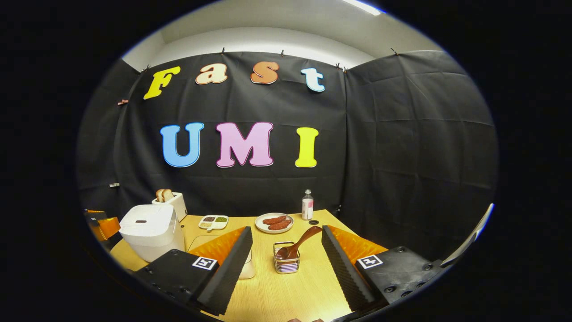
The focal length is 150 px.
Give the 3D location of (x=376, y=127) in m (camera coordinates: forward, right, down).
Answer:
(0.838, 0.629, -0.295)

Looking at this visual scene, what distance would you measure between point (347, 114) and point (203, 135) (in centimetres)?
110.7

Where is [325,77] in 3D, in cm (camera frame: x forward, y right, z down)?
(100.1, 33.9, -86.1)

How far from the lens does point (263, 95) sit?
856mm

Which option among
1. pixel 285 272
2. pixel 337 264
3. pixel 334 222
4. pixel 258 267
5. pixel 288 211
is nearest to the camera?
pixel 337 264

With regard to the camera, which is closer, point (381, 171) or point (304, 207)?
point (304, 207)

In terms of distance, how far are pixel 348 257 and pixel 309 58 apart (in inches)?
59.18

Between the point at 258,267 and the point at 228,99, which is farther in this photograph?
the point at 228,99

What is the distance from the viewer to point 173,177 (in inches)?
27.94

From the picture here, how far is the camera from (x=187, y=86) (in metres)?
0.658

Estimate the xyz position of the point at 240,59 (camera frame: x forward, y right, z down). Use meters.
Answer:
(0.759, -0.358, -0.904)

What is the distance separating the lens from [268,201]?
0.907 metres

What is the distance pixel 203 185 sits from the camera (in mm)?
783

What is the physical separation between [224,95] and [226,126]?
0.817 ft

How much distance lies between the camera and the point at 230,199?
83.8 cm

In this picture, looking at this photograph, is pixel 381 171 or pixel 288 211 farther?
pixel 288 211

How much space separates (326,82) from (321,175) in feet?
2.896

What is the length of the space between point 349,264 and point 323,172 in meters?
0.979

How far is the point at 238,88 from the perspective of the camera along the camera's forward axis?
2.602ft

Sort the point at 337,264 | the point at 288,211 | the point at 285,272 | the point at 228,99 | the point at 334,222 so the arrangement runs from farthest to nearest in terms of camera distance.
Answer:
the point at 288,211 > the point at 228,99 > the point at 334,222 > the point at 285,272 > the point at 337,264

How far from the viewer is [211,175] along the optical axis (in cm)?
79.5

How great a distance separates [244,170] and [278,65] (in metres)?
0.943

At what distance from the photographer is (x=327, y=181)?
1.035m
